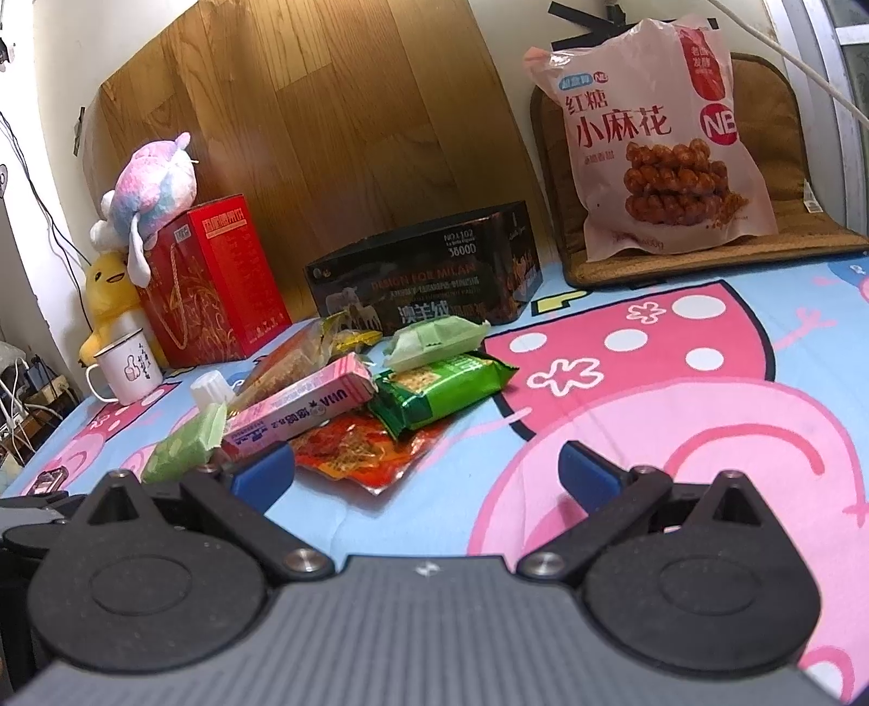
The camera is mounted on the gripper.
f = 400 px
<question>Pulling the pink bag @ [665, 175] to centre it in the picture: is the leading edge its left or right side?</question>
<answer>left</answer>
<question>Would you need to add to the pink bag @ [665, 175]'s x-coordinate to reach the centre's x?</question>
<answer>no</answer>
